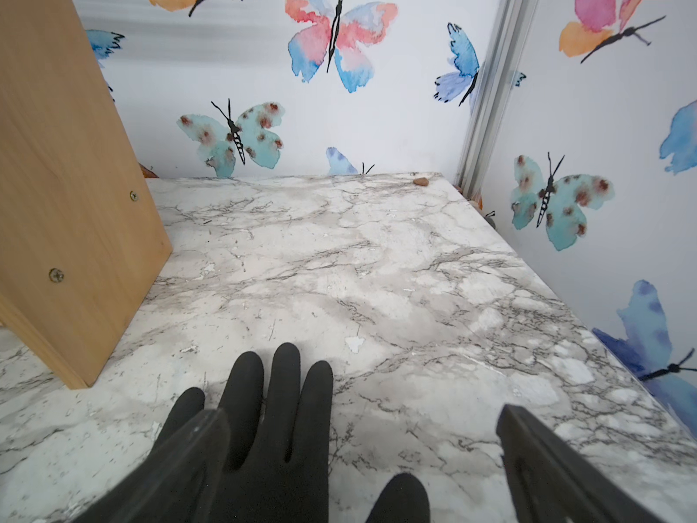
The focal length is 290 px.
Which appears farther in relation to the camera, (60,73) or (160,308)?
(160,308)

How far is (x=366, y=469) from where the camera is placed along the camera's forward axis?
0.169 m

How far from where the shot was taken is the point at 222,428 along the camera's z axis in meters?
0.098

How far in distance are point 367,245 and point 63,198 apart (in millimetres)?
262

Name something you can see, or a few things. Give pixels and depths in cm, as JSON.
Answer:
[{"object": "black glove", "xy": [268, 407], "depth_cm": 17.3}]

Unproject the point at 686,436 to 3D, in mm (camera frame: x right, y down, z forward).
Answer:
(227, 110, 193)

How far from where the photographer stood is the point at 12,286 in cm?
15.6

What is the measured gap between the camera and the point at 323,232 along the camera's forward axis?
0.365 metres

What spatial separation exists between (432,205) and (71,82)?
0.397m

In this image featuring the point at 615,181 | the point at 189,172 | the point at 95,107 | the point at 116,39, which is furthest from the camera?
the point at 189,172

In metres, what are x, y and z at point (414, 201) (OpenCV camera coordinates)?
(0.102, -0.086, 0.447)

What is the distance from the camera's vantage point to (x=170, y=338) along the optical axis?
23.7 cm

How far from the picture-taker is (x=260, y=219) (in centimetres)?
38.0

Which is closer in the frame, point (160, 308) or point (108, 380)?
point (108, 380)

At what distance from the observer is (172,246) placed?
32.0 cm

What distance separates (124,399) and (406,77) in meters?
0.485

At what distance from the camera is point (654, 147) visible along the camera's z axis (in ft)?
0.870

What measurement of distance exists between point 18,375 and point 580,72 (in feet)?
1.892
